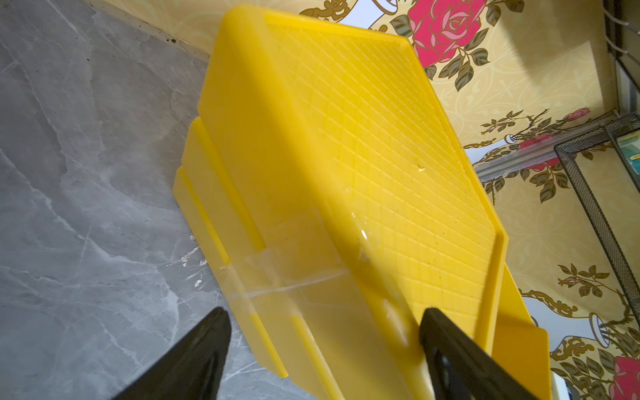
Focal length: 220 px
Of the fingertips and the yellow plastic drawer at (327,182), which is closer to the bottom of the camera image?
The fingertips are nearer the bottom of the camera image than the yellow plastic drawer at (327,182).
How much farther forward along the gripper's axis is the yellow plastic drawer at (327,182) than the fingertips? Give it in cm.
It's 1.9 cm.
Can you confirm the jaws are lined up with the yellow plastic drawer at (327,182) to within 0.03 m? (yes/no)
No.
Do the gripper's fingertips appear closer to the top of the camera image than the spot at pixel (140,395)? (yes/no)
Yes.
